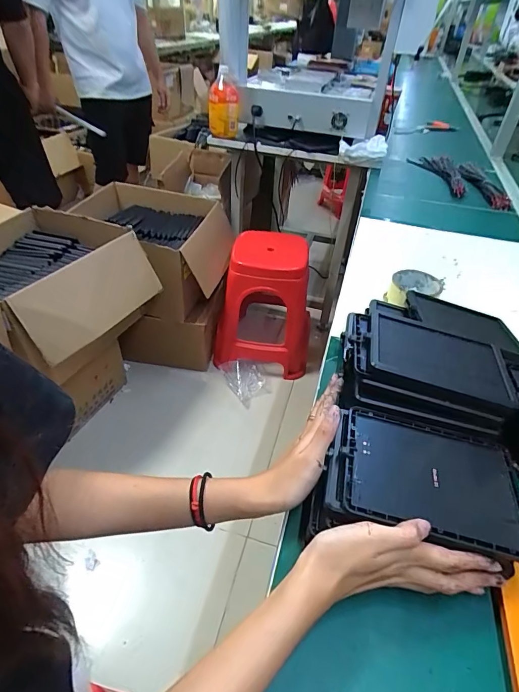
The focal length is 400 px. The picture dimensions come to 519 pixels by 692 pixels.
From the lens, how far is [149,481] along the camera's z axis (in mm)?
392

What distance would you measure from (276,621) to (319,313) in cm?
161.4

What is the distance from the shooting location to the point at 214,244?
1510mm

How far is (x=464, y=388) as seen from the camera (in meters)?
0.432

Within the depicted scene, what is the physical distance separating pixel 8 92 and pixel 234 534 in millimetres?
1732

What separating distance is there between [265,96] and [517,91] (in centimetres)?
77.4

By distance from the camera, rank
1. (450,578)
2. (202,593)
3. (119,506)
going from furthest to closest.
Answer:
(202,593)
(119,506)
(450,578)

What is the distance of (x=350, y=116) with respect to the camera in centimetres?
131.2

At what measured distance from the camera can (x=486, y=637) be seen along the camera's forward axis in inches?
13.03

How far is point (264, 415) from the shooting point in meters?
1.480

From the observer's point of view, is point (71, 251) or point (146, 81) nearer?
point (71, 251)

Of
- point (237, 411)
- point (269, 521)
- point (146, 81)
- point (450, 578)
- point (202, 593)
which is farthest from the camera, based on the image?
point (146, 81)

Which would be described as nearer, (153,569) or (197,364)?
(153,569)

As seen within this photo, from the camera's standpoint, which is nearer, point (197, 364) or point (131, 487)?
point (131, 487)

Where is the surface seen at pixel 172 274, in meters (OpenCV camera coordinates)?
(-0.284, -0.236, 1.304)

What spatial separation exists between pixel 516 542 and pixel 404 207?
954mm

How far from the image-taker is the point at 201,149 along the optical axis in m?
1.798

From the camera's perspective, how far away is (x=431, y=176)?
1.240m

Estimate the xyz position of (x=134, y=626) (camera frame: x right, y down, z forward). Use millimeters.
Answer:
(-296, 660, 936)

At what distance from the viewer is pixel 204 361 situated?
159.3 cm

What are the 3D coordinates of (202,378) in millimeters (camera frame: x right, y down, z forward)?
(-223, 126, 1558)

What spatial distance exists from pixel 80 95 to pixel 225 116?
827 millimetres

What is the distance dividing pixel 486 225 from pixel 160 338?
1.097m
